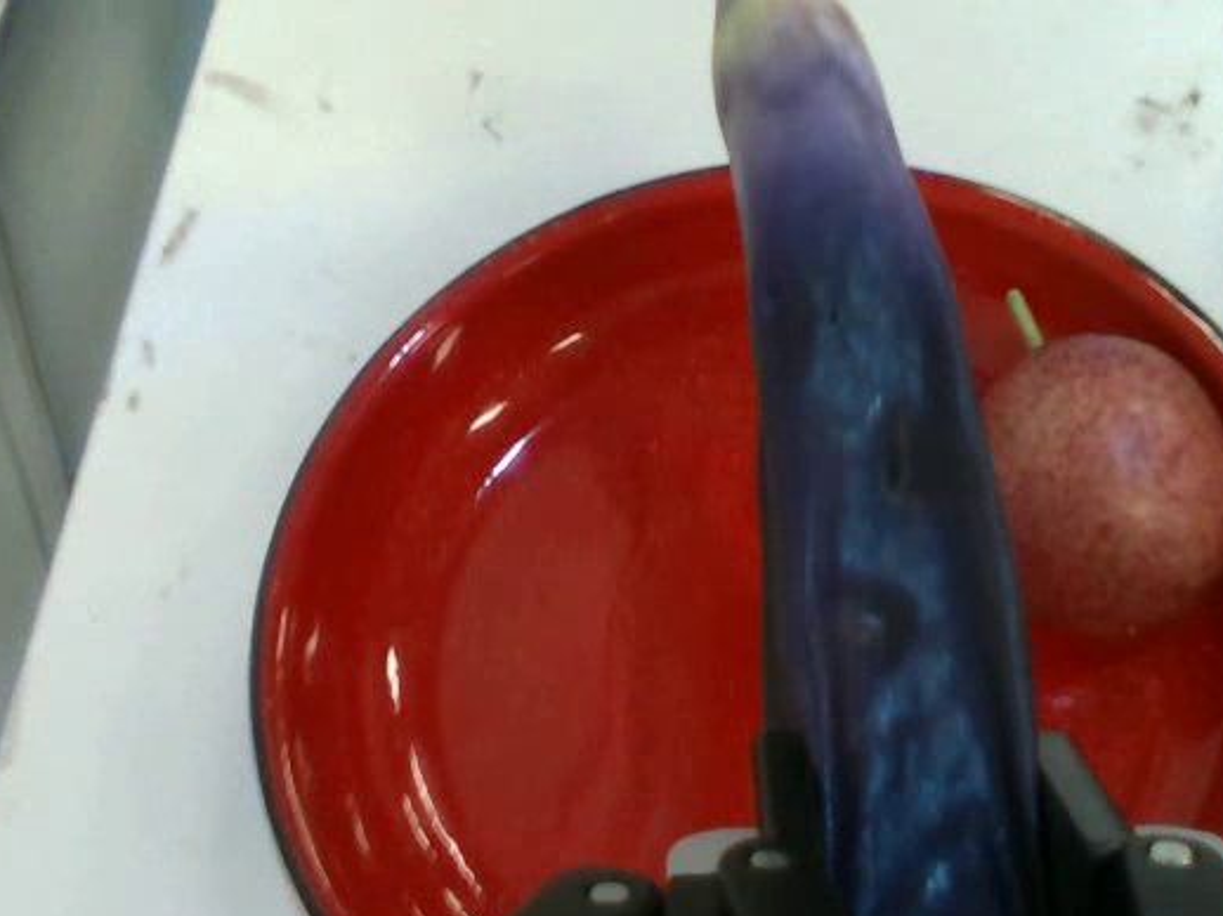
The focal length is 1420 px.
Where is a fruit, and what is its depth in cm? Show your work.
Location: (1115, 487)
Opposite edges: (1086, 335), (1154, 625)
Size in the image = √((1154 − 1086)² + (625 − 335)²) = 298 px
Actual size ≈ 6.4 cm
Depth = focal length × actual size / size in the image = 1420 × 6.4 / 298 = 30.5 cm
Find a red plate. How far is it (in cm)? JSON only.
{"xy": [539, 640], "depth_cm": 36.0}
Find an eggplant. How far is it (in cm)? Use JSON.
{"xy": [881, 591], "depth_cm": 17.4}
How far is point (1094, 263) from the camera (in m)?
0.339
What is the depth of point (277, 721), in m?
0.328
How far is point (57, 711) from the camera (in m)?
0.377
